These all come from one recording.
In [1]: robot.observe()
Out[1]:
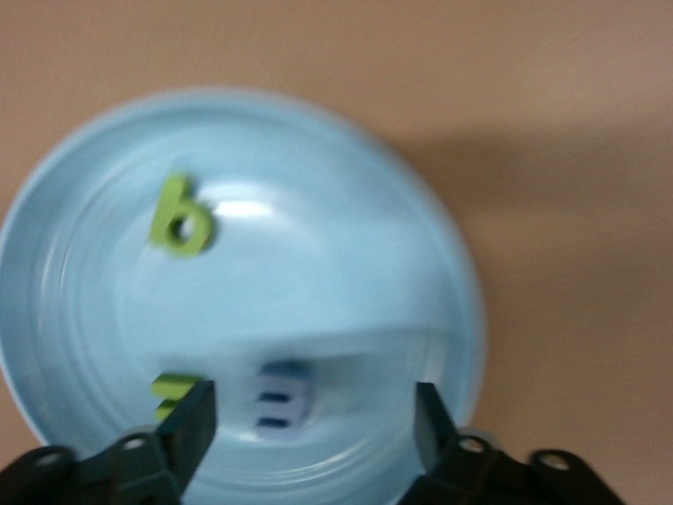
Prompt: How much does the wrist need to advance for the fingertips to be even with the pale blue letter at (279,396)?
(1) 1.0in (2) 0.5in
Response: (1)

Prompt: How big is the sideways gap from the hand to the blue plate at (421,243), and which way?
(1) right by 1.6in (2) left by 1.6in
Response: (1)

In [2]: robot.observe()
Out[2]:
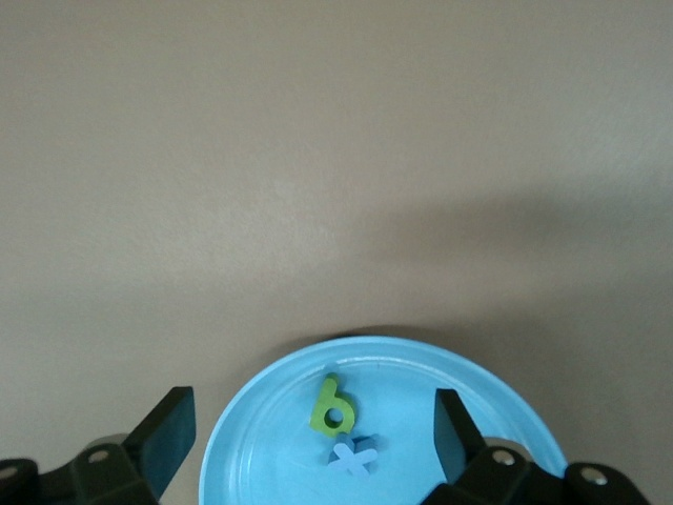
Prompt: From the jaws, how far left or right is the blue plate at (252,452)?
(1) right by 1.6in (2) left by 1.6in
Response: (2)

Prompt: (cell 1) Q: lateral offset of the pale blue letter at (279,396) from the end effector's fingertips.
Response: left by 0.7in

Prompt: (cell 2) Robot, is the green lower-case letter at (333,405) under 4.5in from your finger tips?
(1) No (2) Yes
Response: (2)

